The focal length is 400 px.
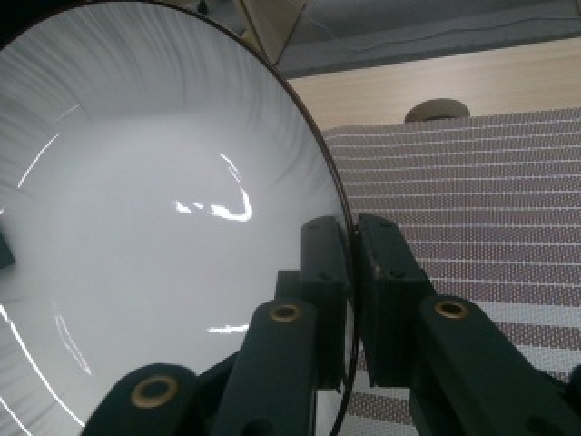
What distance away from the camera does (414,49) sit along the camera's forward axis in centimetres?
143.7

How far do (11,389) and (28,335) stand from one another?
0.86 inches

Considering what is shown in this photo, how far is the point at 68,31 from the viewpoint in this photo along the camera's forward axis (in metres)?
0.13

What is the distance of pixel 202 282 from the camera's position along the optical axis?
0.534 feet

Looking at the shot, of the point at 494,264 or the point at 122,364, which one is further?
the point at 494,264

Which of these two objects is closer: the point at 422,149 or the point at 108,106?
the point at 108,106

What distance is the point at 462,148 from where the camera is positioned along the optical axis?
281 millimetres

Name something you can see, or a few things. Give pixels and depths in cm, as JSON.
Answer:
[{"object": "plate", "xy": [133, 226], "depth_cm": 17.1}]

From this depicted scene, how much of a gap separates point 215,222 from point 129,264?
4.5cm

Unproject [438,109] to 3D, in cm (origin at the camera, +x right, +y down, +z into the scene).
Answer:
(12.0, -8.8, 31.3)

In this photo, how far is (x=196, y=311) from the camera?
0.536ft

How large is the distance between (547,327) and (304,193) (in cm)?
15.6

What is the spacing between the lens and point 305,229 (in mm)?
100

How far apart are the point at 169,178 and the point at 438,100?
0.24 metres

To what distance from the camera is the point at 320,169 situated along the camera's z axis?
116 mm

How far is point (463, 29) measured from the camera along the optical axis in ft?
4.61

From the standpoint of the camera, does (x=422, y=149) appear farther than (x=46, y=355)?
Yes

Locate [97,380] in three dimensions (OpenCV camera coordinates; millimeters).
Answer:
(-83, 70, 174)
